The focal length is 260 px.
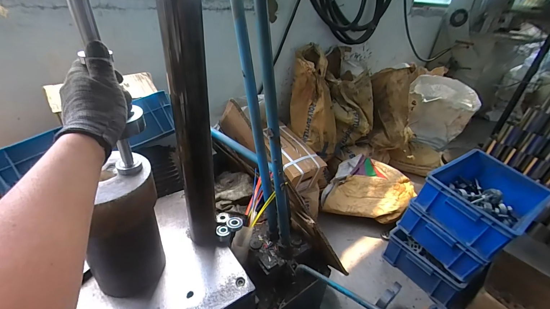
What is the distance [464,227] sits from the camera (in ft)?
2.864

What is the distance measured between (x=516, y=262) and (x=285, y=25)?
55.74 inches

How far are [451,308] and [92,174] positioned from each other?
127.1 cm

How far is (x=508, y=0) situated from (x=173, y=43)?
271.1 cm

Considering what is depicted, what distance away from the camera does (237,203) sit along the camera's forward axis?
0.843m

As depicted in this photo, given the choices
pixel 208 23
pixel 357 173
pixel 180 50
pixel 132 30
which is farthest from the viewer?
pixel 357 173

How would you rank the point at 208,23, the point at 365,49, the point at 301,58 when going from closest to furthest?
the point at 208,23
the point at 301,58
the point at 365,49

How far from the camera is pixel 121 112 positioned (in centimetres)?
33.2

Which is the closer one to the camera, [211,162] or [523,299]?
[211,162]

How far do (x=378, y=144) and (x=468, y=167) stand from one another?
0.509 m

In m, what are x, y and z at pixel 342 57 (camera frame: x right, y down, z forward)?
(0.397, -0.570, 1.532)

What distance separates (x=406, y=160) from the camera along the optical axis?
176.0 centimetres

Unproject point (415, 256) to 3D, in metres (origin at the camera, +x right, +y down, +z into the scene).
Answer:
(0.561, 0.411, 1.045)

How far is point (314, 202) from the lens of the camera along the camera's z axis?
125.7cm

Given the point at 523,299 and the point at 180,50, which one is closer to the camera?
the point at 180,50

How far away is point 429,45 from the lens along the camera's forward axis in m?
2.254

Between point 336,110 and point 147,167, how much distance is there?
119.5 centimetres

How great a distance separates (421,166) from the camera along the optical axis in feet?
5.653

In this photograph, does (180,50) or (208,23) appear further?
(208,23)

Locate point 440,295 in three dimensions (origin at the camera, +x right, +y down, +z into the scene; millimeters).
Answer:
(642, 547, 1014)

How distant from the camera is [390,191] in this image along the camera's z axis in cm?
131.5

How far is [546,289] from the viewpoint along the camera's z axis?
3.356ft

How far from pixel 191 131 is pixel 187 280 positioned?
0.327 meters
